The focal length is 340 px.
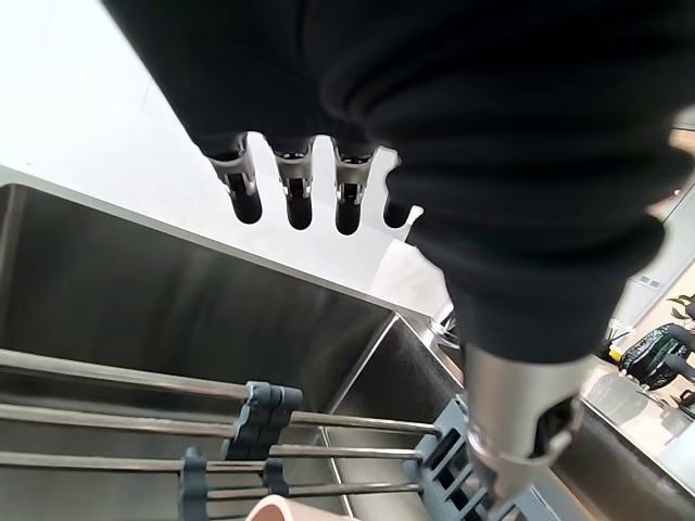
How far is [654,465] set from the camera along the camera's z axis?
0.408 meters

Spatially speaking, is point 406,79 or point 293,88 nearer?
point 406,79

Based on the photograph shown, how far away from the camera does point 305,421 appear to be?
0.242 m

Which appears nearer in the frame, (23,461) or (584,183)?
(584,183)

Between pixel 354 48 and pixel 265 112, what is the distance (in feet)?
0.121

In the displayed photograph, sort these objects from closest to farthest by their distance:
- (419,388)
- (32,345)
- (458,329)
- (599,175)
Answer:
(599,175), (458,329), (32,345), (419,388)

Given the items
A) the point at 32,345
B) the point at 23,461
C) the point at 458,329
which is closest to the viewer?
the point at 458,329

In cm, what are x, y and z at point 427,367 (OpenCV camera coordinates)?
(8.5, 10.1, 39.5)

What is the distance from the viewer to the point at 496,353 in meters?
0.063

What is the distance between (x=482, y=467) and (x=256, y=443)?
0.175 m

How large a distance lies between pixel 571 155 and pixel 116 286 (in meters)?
0.342

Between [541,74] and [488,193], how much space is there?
15mm

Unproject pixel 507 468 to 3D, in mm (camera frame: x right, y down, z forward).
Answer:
(36, 44, 79)

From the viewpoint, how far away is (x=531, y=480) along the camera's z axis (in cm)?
8.4

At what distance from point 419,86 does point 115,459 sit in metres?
0.218

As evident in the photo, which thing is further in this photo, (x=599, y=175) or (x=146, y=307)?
(x=146, y=307)

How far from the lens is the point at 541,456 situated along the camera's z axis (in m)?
0.076

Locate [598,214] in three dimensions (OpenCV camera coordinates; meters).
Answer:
(0.032, -0.009, 0.045)

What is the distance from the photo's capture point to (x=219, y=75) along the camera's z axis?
0.066 m

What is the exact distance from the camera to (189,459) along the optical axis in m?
0.187

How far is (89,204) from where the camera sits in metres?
0.266

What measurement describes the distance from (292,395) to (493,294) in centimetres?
19.1

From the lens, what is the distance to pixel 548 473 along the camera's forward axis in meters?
0.259
